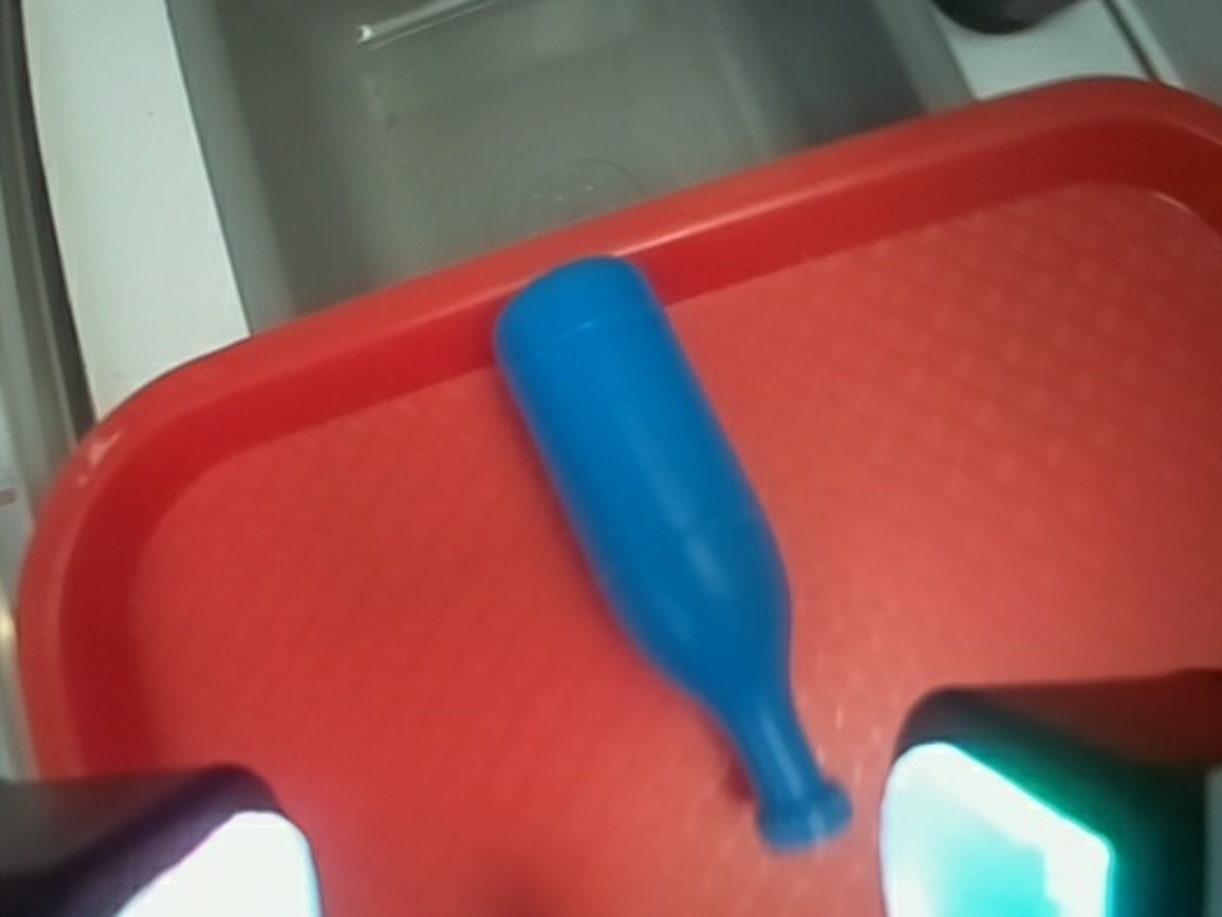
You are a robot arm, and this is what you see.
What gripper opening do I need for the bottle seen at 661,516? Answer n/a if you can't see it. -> 3 centimeters
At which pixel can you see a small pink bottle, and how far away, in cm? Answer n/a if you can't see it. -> n/a
